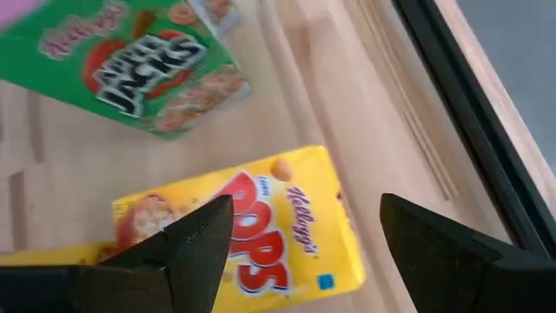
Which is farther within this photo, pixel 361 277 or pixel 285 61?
pixel 285 61

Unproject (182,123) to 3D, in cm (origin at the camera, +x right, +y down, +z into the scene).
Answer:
(-7.1, -2.3, 19.6)

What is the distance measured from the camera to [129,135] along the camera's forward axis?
247 millimetres

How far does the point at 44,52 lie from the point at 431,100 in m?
0.218

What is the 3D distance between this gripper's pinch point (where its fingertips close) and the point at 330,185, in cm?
3.1

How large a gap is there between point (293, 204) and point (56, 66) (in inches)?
4.56

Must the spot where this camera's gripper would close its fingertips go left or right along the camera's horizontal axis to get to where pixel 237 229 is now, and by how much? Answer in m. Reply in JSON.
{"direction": "left", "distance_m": 0.034}

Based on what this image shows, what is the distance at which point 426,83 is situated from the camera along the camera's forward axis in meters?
0.204

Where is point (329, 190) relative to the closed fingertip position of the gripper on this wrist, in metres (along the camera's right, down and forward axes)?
(0.011, -0.001, 0.028)

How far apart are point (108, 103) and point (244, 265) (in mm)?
107

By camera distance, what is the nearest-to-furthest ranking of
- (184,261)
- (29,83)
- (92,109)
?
(184,261), (29,83), (92,109)

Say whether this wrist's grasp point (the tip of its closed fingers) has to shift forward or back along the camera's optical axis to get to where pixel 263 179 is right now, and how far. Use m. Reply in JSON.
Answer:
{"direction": "forward", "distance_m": 0.034}

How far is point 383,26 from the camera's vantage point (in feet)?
0.716

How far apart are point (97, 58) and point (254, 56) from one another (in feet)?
0.375

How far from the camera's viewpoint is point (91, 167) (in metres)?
0.265

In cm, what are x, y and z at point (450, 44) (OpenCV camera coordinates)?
(12.2, -8.1, 20.5)

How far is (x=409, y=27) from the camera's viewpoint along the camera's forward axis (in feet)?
0.694

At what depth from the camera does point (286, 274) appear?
0.134m

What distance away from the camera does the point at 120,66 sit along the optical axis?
12.6 cm

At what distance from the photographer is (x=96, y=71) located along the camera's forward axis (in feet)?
0.401

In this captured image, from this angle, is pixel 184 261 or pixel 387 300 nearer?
pixel 184 261

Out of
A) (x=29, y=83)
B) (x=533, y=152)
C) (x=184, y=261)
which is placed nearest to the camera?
(x=184, y=261)

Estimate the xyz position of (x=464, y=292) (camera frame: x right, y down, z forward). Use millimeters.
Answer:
(41, 31, 64)

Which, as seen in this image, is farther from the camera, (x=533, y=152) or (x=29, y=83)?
(x=533, y=152)

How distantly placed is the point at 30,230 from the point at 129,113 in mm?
211

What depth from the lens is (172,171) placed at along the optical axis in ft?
0.657

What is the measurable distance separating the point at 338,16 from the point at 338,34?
0.043 ft
